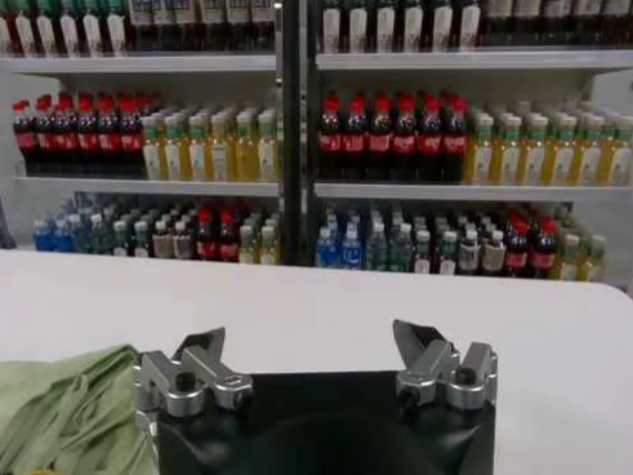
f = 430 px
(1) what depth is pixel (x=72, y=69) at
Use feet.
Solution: 4 feet
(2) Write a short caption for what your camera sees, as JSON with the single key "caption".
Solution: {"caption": "A robot gripper over a white table in front of shelves stocked with bottled drinks"}
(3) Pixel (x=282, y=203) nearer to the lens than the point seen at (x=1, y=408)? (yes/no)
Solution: no
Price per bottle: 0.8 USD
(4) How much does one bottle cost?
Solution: One bottle costs 0.8 USD.
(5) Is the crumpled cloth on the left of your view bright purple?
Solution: No, it's green.
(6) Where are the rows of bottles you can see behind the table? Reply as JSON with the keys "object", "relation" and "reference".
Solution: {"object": "bottles", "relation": "on", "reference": "shelves"}
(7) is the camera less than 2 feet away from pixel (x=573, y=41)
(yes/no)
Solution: no
